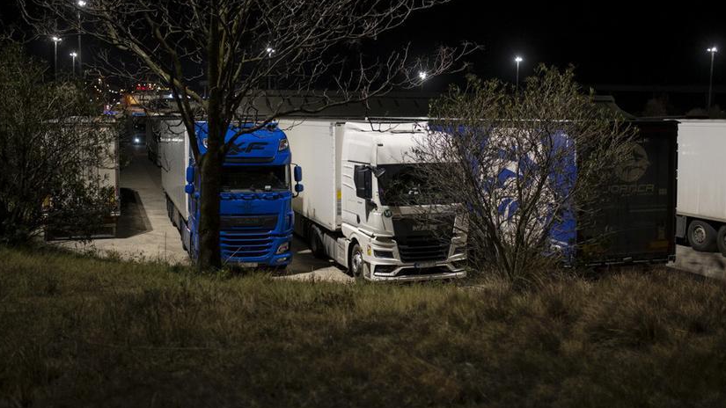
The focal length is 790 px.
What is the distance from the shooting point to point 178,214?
23554 millimetres

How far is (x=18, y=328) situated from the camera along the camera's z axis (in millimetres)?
8123

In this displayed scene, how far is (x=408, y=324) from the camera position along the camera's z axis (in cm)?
854

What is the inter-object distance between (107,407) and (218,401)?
2.65 feet

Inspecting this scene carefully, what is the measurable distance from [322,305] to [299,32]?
5691 mm

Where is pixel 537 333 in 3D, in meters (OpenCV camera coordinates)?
(1.72, 1.28, 7.84)

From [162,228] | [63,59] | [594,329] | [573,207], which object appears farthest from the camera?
[63,59]

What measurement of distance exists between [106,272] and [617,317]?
26.6 feet

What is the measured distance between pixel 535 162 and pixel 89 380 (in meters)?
7.93

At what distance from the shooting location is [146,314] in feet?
27.7

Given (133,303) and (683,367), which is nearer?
(683,367)

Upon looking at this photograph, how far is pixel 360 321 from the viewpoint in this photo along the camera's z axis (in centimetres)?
861

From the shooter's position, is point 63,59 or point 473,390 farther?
point 63,59

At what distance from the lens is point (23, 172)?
15171 mm

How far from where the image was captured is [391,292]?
37.4 feet

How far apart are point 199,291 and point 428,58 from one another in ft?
20.7

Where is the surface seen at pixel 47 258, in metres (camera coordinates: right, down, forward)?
(-5.55, 0.97, 13.96)

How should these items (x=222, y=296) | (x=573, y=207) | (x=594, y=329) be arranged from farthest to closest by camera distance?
(x=573, y=207)
(x=222, y=296)
(x=594, y=329)

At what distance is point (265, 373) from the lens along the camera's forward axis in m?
6.61

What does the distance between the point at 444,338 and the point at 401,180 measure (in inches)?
340

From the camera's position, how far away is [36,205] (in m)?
15.5

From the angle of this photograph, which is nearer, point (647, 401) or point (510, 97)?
point (647, 401)

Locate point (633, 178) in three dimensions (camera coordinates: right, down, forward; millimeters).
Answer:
(5411, -520, 15893)
